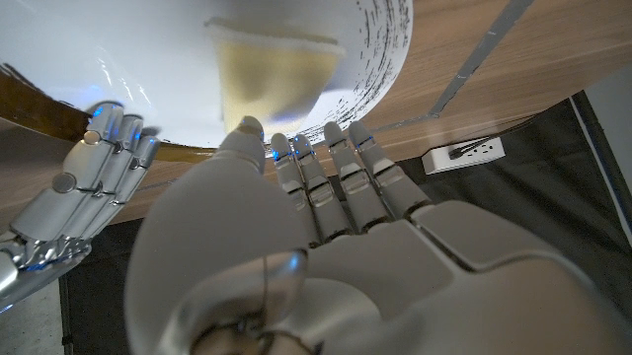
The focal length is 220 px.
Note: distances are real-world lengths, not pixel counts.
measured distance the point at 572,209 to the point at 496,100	39.4cm
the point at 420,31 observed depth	15.3cm
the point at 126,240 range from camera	75.1cm
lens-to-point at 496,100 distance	29.8cm
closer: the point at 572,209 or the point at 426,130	The point at 426,130
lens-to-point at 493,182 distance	52.6cm
